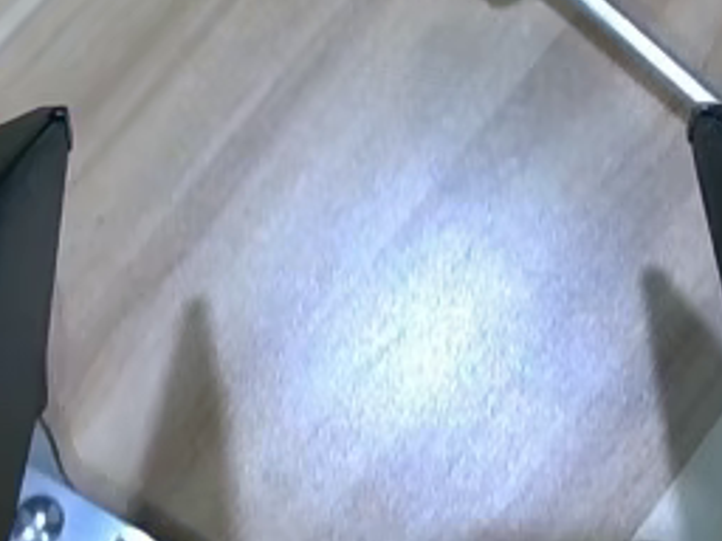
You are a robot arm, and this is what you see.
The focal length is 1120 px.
What's the camera's distance to the spot at (506, 184) (cm)? -> 19.5 cm
The spot at (1, 167) further away than the spot at (258, 235)? Yes or no? -> no
how far the spot at (1, 167) from the spot at (142, 294)
Use cm. -> 9.1 cm
Please tell me the depth of the spot at (235, 280) as seen from the camera. Use cm. -> 19.6 cm
Would the spot at (432, 105) be more than 40 cm from the camera in this shot? Yes or no? -> no
